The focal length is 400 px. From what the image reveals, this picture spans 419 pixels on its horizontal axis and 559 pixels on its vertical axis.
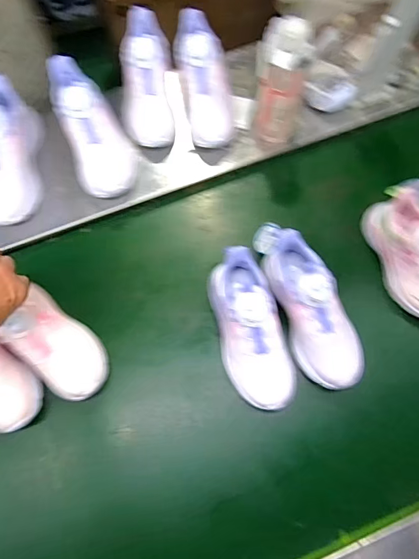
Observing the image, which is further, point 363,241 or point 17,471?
point 363,241

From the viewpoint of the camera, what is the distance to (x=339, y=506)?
1.735 feet

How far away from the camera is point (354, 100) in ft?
2.318

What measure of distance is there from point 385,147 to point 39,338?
0.655 m

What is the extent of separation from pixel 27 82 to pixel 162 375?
0.568m

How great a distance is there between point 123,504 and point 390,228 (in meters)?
0.547

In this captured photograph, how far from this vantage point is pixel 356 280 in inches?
24.91

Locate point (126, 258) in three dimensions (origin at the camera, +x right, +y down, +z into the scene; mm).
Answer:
(-137, -35, 654)

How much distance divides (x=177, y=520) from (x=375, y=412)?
312 millimetres

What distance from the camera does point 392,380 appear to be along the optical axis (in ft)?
1.897

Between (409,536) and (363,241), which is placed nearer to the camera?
(409,536)

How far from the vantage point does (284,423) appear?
555 mm

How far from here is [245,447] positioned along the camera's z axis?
1.803 ft

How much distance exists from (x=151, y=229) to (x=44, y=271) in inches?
7.17

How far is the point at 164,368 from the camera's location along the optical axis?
1.959 feet

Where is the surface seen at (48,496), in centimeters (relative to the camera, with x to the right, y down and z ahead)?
(-21.9, 29.6, 54.2)

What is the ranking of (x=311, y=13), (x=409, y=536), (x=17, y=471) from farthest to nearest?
1. (x=311, y=13)
2. (x=17, y=471)
3. (x=409, y=536)

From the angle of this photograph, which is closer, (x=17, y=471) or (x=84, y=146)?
(x=17, y=471)

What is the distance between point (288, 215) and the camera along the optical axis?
26.16 inches

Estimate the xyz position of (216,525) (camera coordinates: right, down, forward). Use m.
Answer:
(0.009, 0.328, 0.530)

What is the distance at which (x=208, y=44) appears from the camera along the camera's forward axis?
635mm

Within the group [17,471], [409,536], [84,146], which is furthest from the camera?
[84,146]

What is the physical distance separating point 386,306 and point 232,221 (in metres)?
0.277
